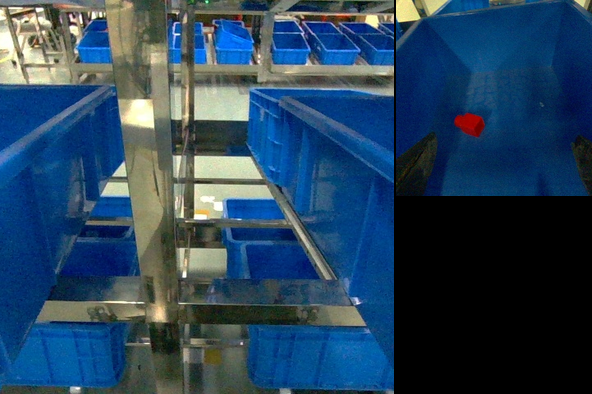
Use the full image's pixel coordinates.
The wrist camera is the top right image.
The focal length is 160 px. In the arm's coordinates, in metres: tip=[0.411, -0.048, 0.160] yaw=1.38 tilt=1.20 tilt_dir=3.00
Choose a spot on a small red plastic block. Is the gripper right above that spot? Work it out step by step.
Small red plastic block: pixel (470, 124)
Spot straight below the gripper: (511, 193)
Offset right in the image ≈ -0.072 m
Offset up in the image ≈ 0.116 m
Image right, in the arm's axes = (cos(yaw), sin(yaw)) = (cos(1.38), sin(1.38)) = (0.190, 0.982)
Image up, in the arm's axes = (-sin(yaw), cos(yaw)) = (-0.982, 0.190)
Move = offset right * image right + offset up * image up = -0.072 * (0.190, 0.982) + 0.116 * (-0.982, 0.190) = (-0.128, -0.049) m
New position = tip + move = (0.411, -0.048) + (-0.128, -0.049) = (0.283, -0.097) m
Distance to move = sqrt((-0.128)^2 + (-0.049)^2) = 0.137 m
Lined up (within 0.02 m)? 0.137 >= 0.02, so no
